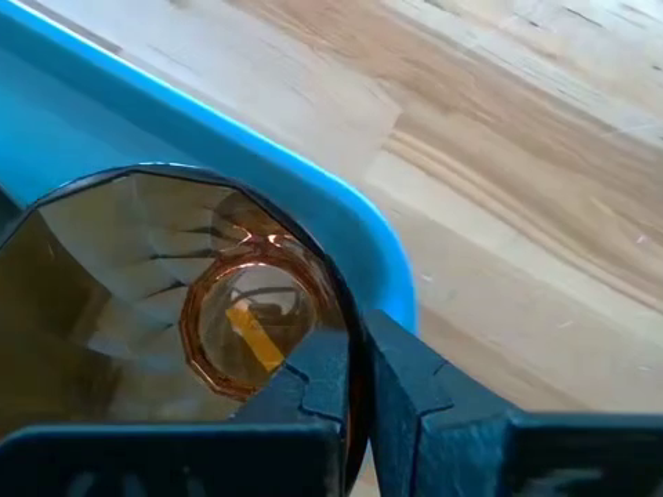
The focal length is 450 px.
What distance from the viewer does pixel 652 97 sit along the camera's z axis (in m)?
0.209

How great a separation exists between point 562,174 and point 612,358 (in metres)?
0.085

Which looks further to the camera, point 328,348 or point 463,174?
point 463,174

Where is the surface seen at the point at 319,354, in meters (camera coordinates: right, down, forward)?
(-0.002, 0.018, 0.078)

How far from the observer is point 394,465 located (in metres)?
0.073

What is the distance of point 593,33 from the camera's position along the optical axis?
0.693 feet

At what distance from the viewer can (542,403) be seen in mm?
206

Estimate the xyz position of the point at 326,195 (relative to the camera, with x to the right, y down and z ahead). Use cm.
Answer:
(-0.2, -2.3, 19.6)

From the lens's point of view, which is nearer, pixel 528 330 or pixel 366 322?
pixel 366 322

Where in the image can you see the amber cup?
(109, 318)

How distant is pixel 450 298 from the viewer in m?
0.209

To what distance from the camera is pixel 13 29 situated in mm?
209

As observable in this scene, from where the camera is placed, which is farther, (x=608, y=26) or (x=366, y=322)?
(x=608, y=26)

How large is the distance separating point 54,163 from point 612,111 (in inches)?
10.60

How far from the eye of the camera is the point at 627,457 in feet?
0.119

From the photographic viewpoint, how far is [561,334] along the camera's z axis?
0.207 metres

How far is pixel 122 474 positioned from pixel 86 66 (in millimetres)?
223

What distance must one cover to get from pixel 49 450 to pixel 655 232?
241mm
